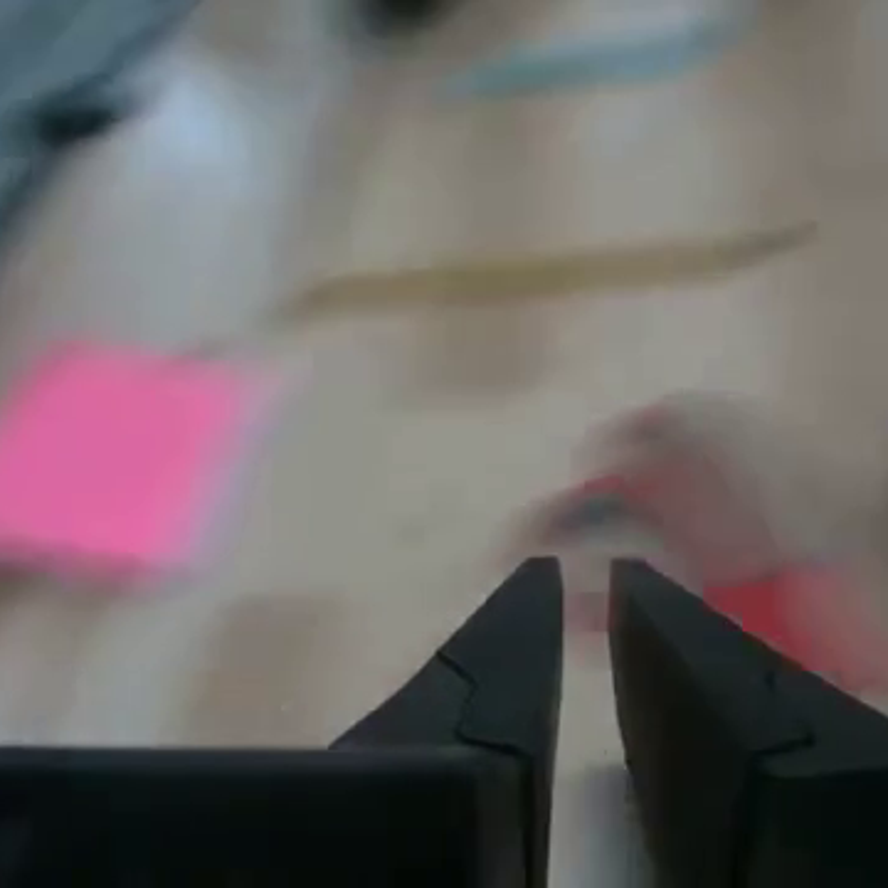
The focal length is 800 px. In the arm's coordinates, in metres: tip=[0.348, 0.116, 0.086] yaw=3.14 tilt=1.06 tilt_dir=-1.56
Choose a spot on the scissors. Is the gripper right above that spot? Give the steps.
Scissors: pixel (704, 529)
Spot straight below the gripper: (565, 804)
Gap right in the picture ~ 0.042 m
Gap up in the picture ~ 0.074 m
Picture right, in the arm's axes = (cos(yaw), sin(yaw)) = (cos(3.14), sin(3.14)) = (-1.000, 0.002)
Picture up, in the arm's axes = (-sin(yaw), cos(yaw)) = (-0.002, -1.000)
Move = gap right * picture right + gap up * picture up = 0.042 * (-1.000, 0.002) + 0.074 * (-0.002, -1.000) = (-0.042, -0.074) m
Target = tip + move = (0.348, 0.116) + (-0.042, -0.074) = (0.306, 0.042) m
Distance to move = sqrt((-0.042)**2 + (-0.074)**2) = 0.085 m
Lined up (within 0.02 m)? 0.085 >= 0.02, so no
